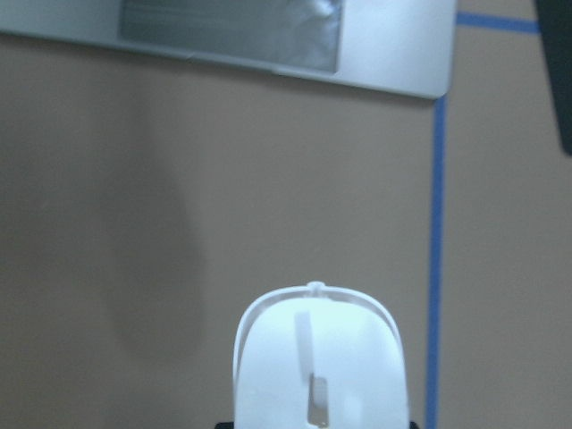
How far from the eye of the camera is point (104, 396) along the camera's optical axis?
0.258 metres

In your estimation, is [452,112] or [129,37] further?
[452,112]

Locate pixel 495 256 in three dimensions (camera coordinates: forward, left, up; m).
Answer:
(0.316, -0.160, -0.030)

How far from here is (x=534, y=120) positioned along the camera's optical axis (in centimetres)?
32.4

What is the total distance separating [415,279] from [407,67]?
152 millimetres

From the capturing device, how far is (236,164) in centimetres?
27.5

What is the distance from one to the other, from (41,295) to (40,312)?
10 mm

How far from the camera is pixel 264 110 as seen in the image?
279 mm

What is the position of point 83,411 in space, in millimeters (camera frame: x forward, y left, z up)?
(256, 125, -121)

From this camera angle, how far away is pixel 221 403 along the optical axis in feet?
0.895

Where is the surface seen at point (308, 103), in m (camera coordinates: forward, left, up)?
(0.284, -0.016, 0.077)

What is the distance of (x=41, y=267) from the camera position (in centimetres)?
25.2

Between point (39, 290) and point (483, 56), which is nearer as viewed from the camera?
point (39, 290)

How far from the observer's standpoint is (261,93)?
0.908 feet

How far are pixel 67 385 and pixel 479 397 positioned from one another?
0.946 feet

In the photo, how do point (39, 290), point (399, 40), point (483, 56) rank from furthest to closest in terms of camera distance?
point (483, 56)
point (399, 40)
point (39, 290)

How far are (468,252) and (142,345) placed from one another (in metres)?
0.240

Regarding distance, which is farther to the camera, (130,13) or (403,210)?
(403,210)

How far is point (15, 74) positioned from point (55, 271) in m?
0.121

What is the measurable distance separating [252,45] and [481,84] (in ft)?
0.578

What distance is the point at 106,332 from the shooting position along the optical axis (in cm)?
25.9

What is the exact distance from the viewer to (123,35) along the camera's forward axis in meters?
0.255

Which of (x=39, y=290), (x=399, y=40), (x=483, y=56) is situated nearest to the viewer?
(x=39, y=290)
